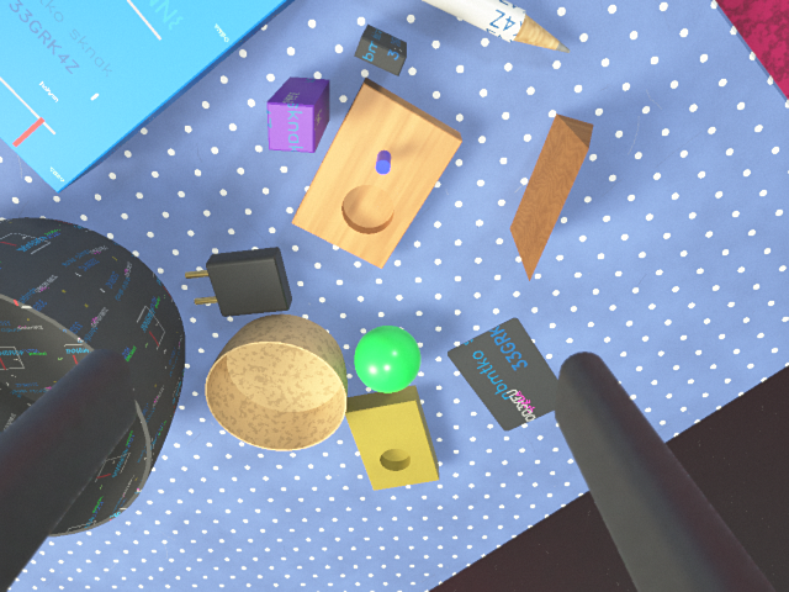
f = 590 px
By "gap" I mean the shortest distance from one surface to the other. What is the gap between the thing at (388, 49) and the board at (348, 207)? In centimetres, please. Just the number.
1.5

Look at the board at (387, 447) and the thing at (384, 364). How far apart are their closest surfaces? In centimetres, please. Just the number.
2.1

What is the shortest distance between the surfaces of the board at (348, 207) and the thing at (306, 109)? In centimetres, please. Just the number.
0.7

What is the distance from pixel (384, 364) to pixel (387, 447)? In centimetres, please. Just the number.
9.5

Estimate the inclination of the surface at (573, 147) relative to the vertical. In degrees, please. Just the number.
0

